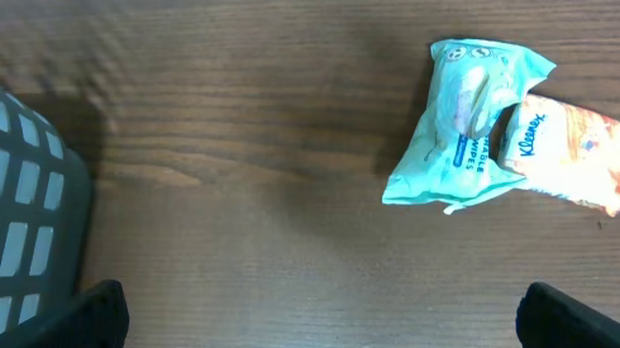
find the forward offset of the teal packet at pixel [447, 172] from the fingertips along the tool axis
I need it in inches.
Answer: About 5.1 in along the axis.
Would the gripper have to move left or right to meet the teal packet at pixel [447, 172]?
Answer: That's right.
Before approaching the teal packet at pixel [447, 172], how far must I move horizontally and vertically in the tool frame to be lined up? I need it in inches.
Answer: The gripper should go 2.8 in to the right and 1.3 in down.
